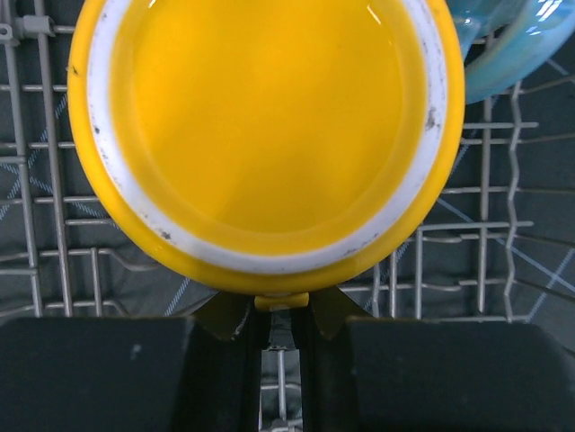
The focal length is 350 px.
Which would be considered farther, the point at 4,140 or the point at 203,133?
the point at 4,140

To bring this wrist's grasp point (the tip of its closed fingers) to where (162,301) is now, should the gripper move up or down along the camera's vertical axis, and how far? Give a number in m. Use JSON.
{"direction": "down", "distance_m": 0.029}

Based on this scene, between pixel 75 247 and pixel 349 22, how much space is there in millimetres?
178

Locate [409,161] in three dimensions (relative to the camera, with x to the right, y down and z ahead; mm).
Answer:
(29, -13, 83)

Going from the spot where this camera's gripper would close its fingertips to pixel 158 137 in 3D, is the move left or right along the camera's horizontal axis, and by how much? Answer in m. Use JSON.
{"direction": "left", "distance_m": 0.028}

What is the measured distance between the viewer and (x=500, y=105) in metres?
0.21

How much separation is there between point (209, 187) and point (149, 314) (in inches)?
5.63

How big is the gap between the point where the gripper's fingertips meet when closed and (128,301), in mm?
102

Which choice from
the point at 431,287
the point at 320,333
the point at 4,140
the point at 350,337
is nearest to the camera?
the point at 350,337

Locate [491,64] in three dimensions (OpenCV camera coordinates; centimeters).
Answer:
(7.0, -5.3, 12.1)

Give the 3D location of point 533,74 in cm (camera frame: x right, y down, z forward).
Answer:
(14.9, -8.7, 21.2)

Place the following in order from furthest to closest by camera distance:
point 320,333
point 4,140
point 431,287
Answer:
point 431,287, point 4,140, point 320,333

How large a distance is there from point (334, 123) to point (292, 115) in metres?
0.01

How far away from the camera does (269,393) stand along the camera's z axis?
0.21 m

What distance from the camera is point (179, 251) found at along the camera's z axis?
0.262ft

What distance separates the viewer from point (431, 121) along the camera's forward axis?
0.08 meters

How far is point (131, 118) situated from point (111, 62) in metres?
0.01

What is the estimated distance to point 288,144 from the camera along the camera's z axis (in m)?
0.09

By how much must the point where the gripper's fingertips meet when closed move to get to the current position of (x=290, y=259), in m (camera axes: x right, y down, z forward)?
(0.004, -0.009, -0.068)

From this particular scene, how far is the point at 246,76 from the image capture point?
8.8 centimetres

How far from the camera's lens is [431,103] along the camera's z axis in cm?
8.3

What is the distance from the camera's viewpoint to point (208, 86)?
8.7cm

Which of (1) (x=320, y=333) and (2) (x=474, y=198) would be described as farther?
(2) (x=474, y=198)

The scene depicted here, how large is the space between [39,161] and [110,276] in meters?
0.07

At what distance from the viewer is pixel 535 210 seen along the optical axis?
0.22m

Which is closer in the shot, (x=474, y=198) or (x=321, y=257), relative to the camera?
(x=321, y=257)

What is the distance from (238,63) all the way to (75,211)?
0.15 m
